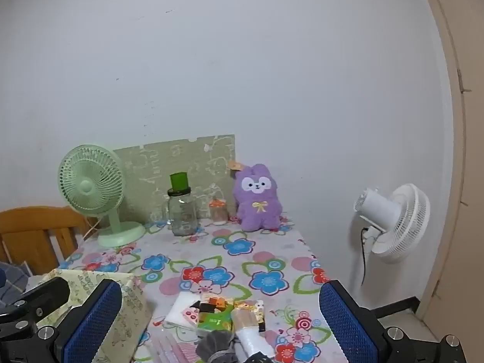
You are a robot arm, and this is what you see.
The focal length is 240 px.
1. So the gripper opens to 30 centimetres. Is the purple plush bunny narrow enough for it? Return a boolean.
true
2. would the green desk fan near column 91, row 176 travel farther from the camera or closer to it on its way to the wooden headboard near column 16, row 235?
farther
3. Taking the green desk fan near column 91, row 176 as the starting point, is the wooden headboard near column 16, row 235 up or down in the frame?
down
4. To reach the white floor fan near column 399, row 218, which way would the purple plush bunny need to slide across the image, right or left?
right
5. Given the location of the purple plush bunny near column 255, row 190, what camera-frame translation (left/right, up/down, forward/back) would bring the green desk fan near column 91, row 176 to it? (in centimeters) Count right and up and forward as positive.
+45.1, -3.1, +13.3
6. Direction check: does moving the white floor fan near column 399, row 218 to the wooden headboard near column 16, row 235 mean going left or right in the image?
left
